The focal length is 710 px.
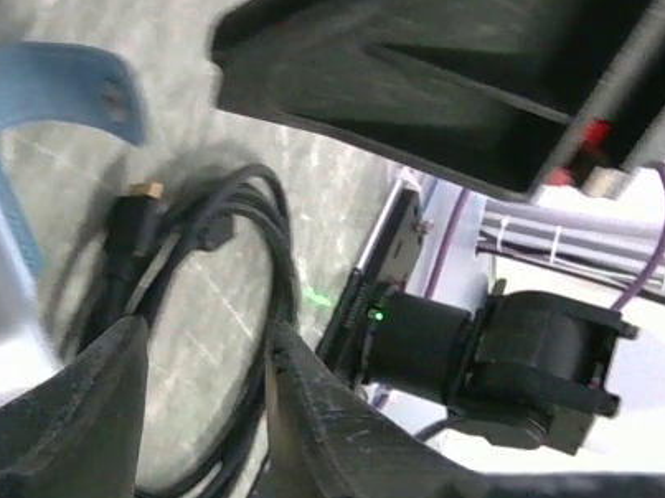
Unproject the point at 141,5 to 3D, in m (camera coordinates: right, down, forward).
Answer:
(-0.059, -0.075, 0.214)

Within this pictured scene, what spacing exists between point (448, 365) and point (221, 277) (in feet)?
0.621

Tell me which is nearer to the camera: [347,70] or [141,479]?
[347,70]

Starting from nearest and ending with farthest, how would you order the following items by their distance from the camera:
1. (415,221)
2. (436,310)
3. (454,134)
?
(454,134) < (436,310) < (415,221)

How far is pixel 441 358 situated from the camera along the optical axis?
442mm

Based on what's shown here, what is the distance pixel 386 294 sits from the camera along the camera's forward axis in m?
0.470

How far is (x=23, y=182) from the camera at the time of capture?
18.5cm

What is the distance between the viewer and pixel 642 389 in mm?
399

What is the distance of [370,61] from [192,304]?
15.0 cm

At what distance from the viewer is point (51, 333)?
0.690ft

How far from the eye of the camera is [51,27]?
18.2 centimetres

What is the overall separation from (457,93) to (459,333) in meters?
0.290

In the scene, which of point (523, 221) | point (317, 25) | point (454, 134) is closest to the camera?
point (317, 25)

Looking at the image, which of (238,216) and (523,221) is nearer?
(238,216)

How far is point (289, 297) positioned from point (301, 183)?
2.24 inches

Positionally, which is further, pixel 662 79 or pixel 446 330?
pixel 446 330

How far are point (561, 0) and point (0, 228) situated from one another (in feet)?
0.438

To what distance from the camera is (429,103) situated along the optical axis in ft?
0.574

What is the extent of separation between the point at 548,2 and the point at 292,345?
0.095m

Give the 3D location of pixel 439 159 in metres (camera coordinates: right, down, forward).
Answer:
(0.025, -0.022, 0.178)

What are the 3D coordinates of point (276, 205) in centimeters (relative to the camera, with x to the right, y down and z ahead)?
(-2.6, -1.9, 31.7)

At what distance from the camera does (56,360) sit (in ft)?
0.703

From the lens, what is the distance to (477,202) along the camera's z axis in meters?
0.742
